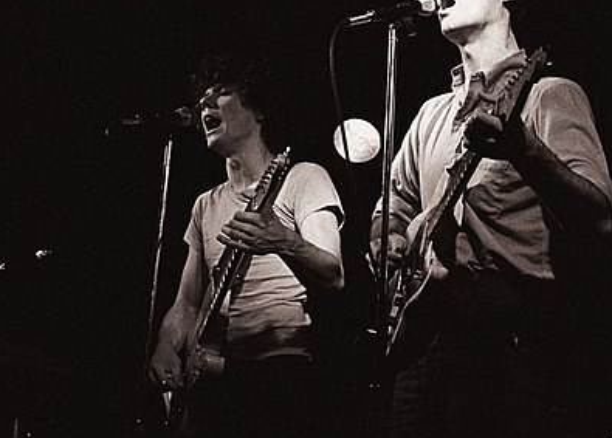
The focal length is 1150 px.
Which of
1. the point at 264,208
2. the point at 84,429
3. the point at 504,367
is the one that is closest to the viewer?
the point at 504,367

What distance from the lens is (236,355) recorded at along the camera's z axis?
9.90ft

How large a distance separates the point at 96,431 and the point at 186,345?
1.03m

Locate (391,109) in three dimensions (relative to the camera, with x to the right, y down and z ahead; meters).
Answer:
(0.18, -0.23, 2.42)

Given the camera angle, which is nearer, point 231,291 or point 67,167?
point 231,291

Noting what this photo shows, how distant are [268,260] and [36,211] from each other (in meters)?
1.63

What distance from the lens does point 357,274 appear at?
4.29 metres

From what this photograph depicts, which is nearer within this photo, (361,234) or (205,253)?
(205,253)

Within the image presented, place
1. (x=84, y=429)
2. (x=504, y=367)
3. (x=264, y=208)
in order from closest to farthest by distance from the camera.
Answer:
(x=504, y=367) < (x=264, y=208) < (x=84, y=429)

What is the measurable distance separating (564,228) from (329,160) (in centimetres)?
225

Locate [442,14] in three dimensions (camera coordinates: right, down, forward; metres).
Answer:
(0.32, -0.48, 2.67)

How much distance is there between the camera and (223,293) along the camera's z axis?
10.1ft

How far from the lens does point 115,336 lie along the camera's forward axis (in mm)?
4325

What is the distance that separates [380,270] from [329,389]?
763 mm

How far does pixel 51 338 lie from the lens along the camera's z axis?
381 cm

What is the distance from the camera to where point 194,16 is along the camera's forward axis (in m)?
4.41

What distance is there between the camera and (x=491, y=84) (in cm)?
252

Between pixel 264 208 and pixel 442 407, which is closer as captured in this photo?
pixel 442 407

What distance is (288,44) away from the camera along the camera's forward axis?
4465 mm

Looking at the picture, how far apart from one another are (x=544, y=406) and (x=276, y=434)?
37.7 inches

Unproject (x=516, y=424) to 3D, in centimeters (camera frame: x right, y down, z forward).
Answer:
(40, 39, 215)

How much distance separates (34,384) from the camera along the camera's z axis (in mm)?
3168

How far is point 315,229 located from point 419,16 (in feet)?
2.34
